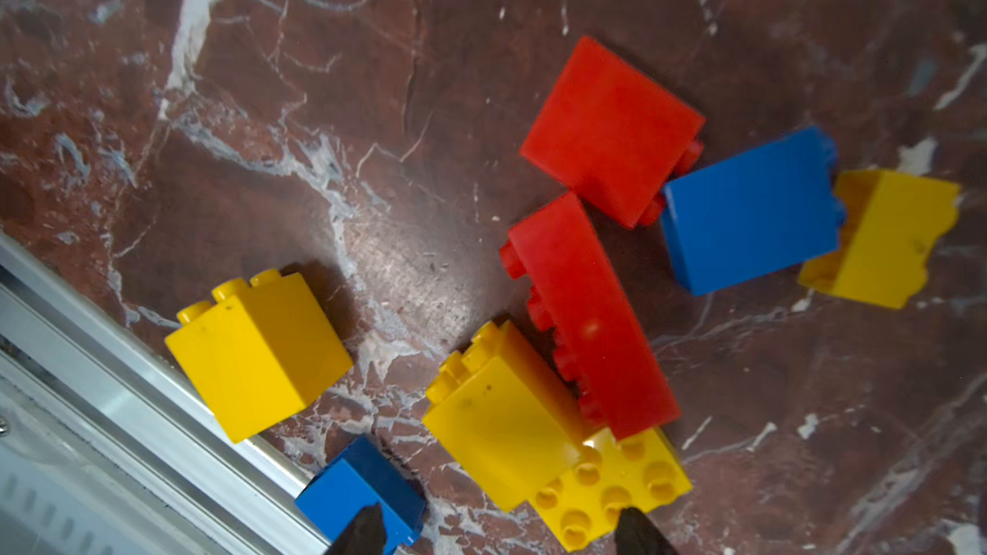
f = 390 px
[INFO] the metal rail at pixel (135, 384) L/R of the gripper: left
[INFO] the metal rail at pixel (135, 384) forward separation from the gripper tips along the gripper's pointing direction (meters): 0.076
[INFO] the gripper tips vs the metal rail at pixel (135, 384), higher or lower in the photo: lower
